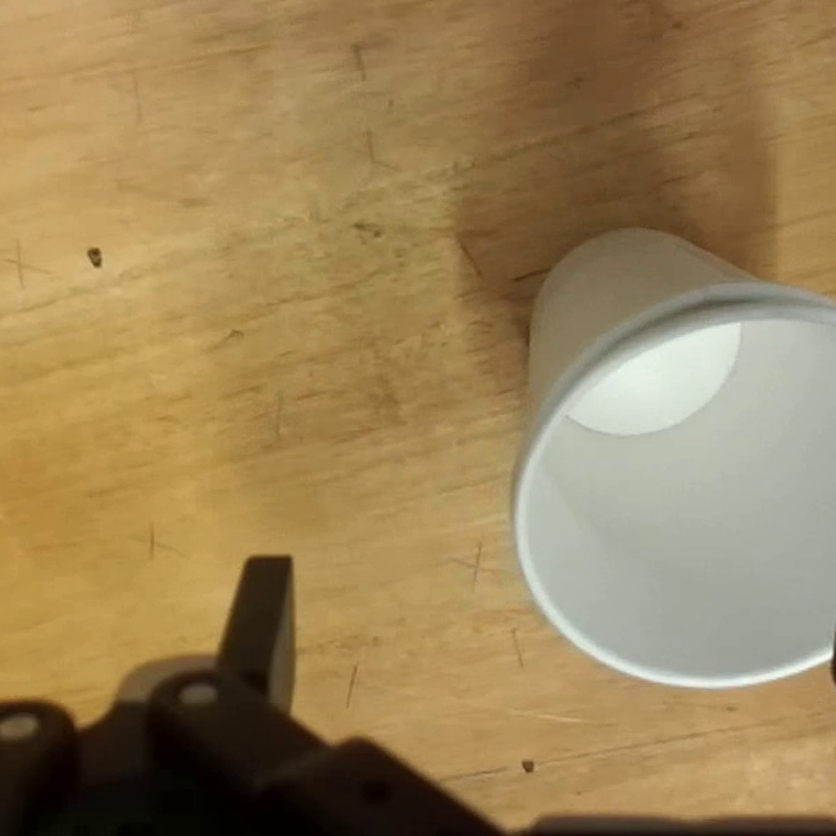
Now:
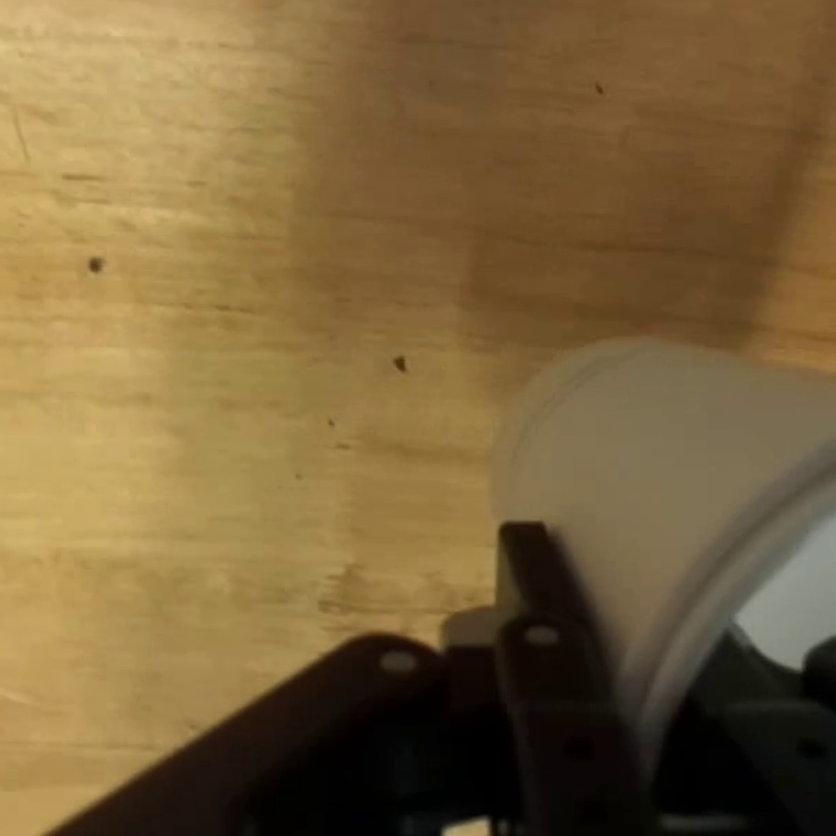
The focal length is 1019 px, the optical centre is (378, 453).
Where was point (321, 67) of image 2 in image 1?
[731, 97]
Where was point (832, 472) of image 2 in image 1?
moved
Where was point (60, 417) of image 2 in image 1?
hidden
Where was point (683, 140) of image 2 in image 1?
out of view
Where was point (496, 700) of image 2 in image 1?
on the gripper
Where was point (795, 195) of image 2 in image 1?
out of view
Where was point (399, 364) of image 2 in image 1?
out of view
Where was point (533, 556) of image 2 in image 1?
on the gripper
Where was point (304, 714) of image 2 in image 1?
on the gripper
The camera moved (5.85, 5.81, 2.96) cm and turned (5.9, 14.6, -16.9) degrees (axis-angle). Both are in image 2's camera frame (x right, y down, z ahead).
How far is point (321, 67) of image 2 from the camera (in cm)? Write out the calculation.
Match in image 1: (731, 97)
Lens distortion: small
With the camera's turn undone = (731, 97) rotated by (-5.9, -14.6, 16.9) degrees = (521, 298)
Disparity in y = 298 − 67 = 231 px
Pixels from centre = 298 − 453 = -155 px
Depth = (focal length × move down − pixels from centre × move ahead) ÷ disparity = (1019 × 5.81 − (-155) × 2.96) ÷ 231 = (5920.39 − (-458.8)) ÷ 231 = 6379.19 ÷ 231 = 27.6 cm
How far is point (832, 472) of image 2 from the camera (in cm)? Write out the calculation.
Match in image 1: it moved, so can't triangulate
Estimated depth ≈ 11.5 cm
